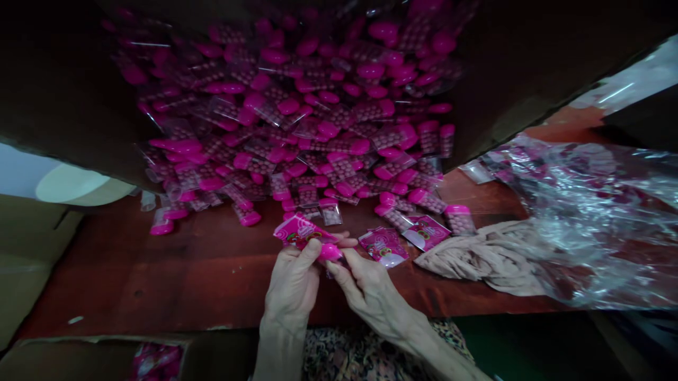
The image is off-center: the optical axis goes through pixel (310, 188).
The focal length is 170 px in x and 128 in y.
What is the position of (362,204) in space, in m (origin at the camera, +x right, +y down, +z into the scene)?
(0.102, 0.041, 0.328)

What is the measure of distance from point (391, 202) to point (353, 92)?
0.258m

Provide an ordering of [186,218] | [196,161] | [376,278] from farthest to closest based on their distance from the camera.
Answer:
[186,218] > [196,161] > [376,278]

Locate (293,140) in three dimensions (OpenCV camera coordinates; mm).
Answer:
(-32, -122, 315)

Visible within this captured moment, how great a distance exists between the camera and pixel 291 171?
1.050 feet

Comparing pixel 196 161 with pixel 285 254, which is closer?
pixel 285 254

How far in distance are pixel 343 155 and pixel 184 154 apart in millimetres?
265

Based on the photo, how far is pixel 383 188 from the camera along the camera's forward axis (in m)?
0.326

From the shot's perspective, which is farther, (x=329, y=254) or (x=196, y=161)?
(x=196, y=161)

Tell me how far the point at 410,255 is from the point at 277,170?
1.034 ft

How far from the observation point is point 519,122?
0.680 feet

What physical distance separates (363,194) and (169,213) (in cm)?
38.5

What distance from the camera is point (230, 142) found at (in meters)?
0.291

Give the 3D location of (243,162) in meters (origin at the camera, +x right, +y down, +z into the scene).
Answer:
(-0.116, -0.062, 0.286)

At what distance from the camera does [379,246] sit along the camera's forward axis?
28.5 cm

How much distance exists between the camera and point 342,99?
31.5 centimetres

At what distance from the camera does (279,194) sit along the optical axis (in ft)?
1.076

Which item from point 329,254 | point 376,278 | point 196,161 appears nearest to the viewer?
point 376,278

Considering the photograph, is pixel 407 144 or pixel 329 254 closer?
pixel 329 254

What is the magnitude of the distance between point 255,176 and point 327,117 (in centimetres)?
19.2

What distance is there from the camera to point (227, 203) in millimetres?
342

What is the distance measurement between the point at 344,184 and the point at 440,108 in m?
0.218

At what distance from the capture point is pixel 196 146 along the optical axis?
0.868 feet
